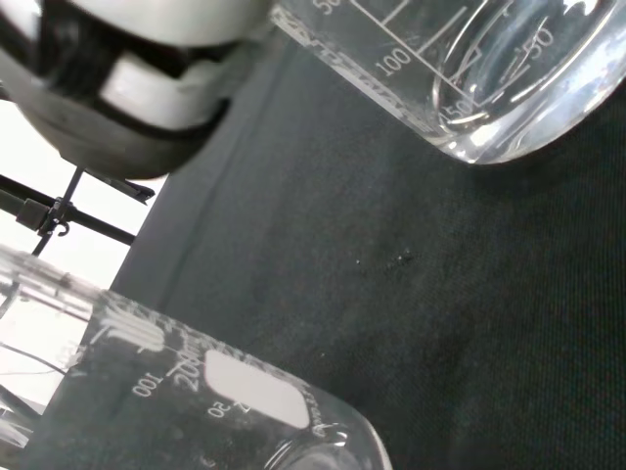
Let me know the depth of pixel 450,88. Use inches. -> Roughly 4.7 inches.
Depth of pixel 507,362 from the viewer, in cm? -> Roughly 10.5 centimeters.
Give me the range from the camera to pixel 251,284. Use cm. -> Roughly 23.4 centimeters.
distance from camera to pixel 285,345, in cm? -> Roughly 18.1 centimeters.
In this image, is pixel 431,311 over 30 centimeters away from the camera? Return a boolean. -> False
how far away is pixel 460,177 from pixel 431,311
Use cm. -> Roughly 3.8 centimeters.
